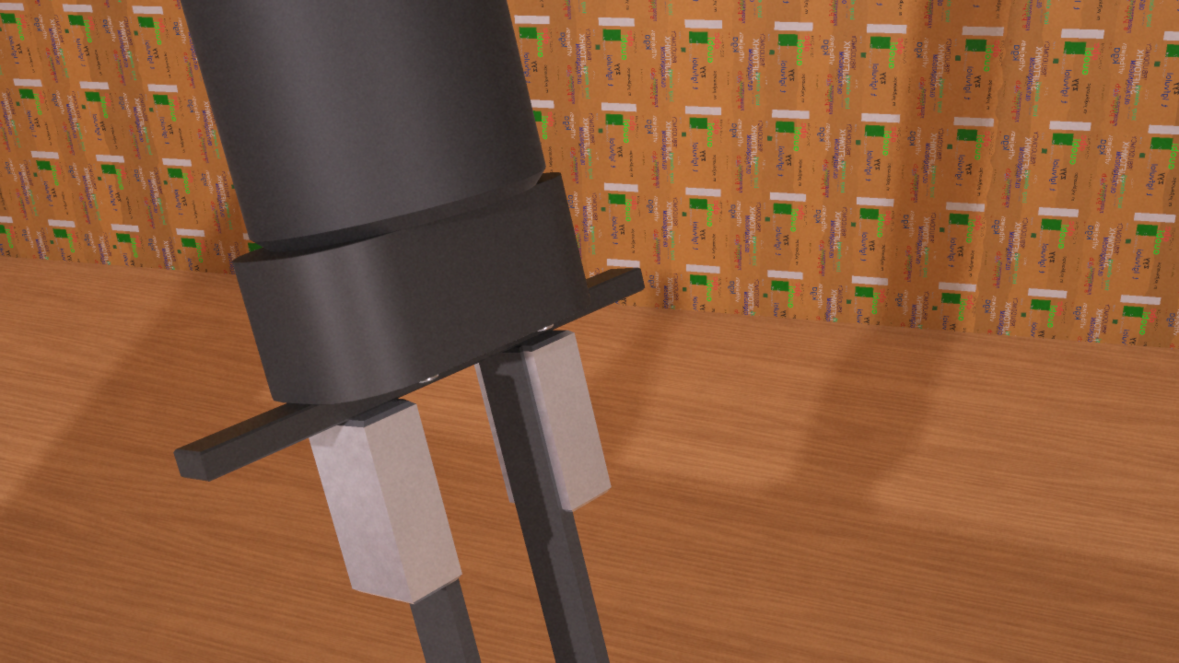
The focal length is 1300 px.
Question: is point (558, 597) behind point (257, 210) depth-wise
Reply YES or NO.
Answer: YES

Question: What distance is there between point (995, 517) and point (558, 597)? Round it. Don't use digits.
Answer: seventy-two inches

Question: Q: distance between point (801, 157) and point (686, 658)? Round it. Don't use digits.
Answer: forty-three inches

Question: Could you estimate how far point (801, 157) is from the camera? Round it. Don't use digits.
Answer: ninety-eight inches

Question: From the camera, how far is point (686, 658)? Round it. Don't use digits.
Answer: sixty-nine inches

